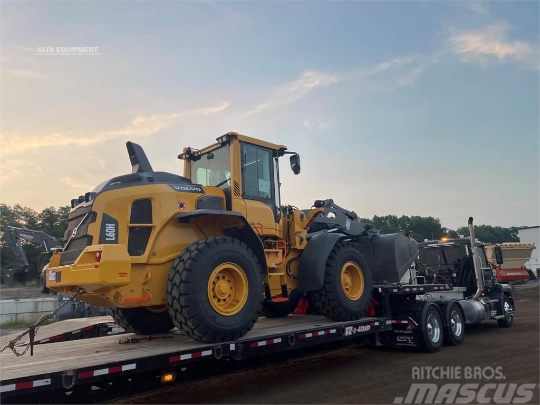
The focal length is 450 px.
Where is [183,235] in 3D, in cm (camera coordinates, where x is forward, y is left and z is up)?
(600, 116, -45)

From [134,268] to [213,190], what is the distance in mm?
1663

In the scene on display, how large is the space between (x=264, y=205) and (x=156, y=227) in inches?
78.1

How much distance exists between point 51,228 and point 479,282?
55.7 metres

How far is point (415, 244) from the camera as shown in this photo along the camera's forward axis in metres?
9.55

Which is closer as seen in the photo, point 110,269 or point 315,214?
point 110,269

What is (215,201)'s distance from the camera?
6414 millimetres

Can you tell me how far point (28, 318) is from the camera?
21.3m

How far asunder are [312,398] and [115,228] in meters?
3.40

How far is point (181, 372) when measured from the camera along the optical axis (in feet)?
21.7

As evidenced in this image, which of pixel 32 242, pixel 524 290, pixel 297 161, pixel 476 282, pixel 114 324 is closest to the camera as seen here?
pixel 297 161

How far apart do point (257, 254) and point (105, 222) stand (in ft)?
7.06

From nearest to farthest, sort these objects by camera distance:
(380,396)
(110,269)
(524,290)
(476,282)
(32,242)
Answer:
(110,269), (380,396), (476,282), (32,242), (524,290)

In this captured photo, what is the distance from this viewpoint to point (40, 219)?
199 feet

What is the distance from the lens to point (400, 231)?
9875mm

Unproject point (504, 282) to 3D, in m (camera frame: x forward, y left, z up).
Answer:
(20.41, -10.71, -3.64)

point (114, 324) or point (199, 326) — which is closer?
point (199, 326)

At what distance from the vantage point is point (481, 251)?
13.3 m

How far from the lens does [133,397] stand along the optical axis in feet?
19.9

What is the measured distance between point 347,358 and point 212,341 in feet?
13.8

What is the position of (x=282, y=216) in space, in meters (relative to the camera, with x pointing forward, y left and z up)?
(7.65, -0.22, -0.24)

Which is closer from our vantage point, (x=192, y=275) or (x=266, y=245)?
(x=192, y=275)

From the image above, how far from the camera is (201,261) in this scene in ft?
17.5
